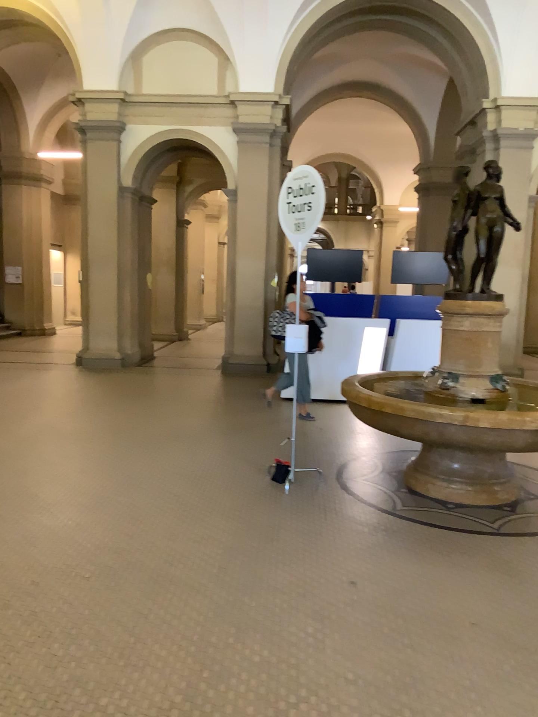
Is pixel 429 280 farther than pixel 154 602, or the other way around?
pixel 429 280

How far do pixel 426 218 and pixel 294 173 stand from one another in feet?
3.92

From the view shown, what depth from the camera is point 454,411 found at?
13.3ft

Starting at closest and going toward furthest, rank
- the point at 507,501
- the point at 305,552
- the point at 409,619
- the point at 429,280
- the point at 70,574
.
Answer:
1. the point at 409,619
2. the point at 70,574
3. the point at 305,552
4. the point at 507,501
5. the point at 429,280

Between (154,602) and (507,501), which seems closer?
(154,602)

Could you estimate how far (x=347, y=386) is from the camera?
15.2 feet

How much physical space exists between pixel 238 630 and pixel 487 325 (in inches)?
118

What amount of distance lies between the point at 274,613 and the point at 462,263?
3.03 m

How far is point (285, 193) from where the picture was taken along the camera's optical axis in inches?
186

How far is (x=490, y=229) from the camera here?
4.58 meters

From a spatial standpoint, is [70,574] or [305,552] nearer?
[70,574]

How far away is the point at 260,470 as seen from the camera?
499cm

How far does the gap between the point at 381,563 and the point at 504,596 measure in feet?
2.17

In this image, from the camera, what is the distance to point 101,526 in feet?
12.3

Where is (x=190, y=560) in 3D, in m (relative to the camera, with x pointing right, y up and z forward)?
(-0.44, -1.18, 3.36)

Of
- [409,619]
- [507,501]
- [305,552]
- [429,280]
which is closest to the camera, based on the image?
[409,619]

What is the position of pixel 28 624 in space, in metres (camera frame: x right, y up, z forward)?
(-1.08, -1.24, 2.69)

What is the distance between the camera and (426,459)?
468cm

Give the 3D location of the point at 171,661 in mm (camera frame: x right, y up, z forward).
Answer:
(-403, -1291, 2477)

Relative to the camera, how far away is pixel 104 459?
5.00 metres

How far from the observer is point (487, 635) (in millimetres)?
2732

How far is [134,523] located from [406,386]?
7.46 feet

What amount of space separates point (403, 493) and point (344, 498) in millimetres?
461
